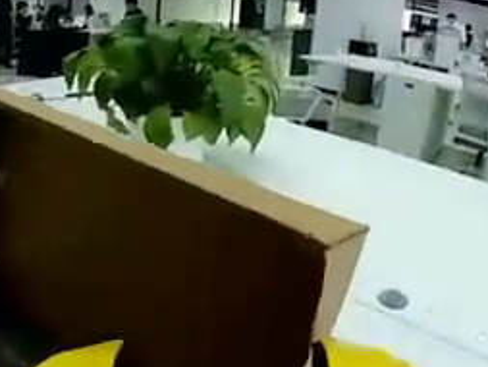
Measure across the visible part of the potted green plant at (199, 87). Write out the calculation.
Actual size ≈ 38.5 cm
Edge pixels: (65, 74), (278, 95)
Apparent size = √((278 − 65)² + (95 − 74)²) = 214 px
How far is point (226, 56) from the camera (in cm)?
65.1
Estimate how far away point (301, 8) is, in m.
5.674
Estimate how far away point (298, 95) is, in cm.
310.0
